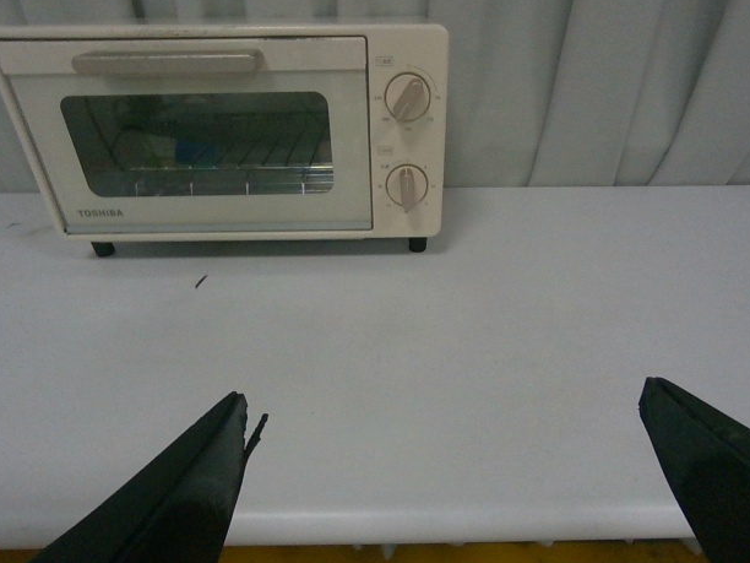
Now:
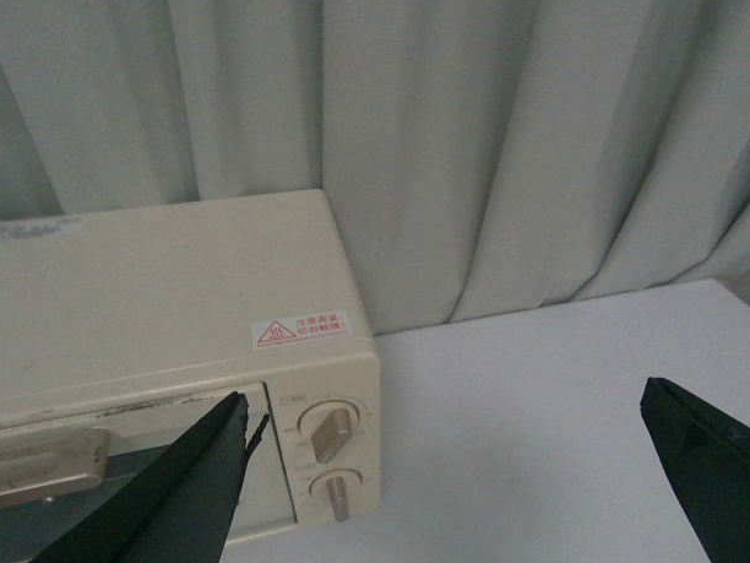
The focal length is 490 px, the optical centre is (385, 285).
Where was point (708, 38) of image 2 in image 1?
out of view
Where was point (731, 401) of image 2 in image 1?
out of view
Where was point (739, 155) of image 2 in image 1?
out of view
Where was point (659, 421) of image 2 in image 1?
on the gripper
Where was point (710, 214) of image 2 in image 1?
out of view
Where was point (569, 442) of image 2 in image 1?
hidden
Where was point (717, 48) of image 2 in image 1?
out of view
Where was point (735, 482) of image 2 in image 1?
on the gripper
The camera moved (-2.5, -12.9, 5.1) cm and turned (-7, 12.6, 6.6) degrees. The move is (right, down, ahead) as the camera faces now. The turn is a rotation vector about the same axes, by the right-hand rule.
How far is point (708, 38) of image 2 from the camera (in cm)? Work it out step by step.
Same point in image 1: out of view, so can't triangulate
Depth by eye ≈ 40.4 cm
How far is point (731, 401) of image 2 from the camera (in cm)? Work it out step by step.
Same point in image 1: out of view, so can't triangulate
Depth by eye ≈ 51.6 cm
